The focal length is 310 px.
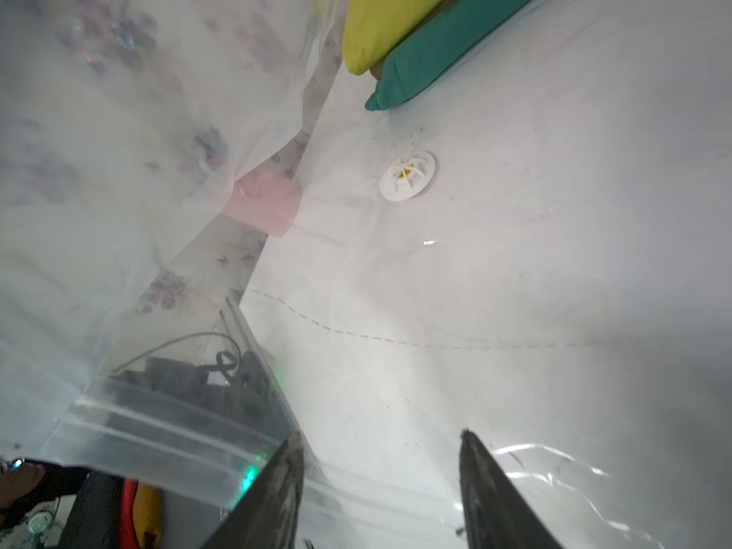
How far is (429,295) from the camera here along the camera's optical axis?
23.1 centimetres

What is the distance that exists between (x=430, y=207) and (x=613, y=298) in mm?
144

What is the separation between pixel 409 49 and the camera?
0.289 meters

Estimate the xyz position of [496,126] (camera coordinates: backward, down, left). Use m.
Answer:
(-0.230, -0.105, -0.099)

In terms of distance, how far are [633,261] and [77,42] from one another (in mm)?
660

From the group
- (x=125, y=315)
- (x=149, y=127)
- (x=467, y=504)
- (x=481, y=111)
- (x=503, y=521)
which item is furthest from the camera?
(x=125, y=315)

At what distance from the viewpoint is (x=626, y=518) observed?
12.2 cm

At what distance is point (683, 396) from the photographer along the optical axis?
0.392 ft

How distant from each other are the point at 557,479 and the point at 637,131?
169mm

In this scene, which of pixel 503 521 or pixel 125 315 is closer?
pixel 503 521

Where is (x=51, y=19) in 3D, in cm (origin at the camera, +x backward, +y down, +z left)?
(-41.2, -30.9, 40.9)

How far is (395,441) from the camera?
0.708ft

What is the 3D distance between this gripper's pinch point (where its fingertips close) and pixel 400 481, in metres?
0.135

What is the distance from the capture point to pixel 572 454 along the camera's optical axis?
0.461 ft

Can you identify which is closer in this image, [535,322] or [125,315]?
[535,322]

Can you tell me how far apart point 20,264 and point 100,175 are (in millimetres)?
161

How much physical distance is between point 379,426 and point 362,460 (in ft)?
0.094

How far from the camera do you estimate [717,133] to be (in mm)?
134

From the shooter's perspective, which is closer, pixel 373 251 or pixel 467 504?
pixel 467 504

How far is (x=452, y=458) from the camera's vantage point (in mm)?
183

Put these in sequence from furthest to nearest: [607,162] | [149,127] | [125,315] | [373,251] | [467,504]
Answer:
[125,315], [149,127], [373,251], [607,162], [467,504]

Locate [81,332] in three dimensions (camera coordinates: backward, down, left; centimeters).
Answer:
(-52.3, 8.9, 46.9)

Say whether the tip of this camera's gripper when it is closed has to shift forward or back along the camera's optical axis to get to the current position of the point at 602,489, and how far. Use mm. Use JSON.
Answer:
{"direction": "forward", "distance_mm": 34}

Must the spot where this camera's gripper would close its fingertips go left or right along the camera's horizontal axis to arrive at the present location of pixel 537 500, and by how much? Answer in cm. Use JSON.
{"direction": "right", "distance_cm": 7.9}

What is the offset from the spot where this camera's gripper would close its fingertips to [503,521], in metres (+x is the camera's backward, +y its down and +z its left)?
(0.033, -0.003, -0.025)

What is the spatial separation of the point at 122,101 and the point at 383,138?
415 millimetres

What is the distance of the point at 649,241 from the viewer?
14.1 cm
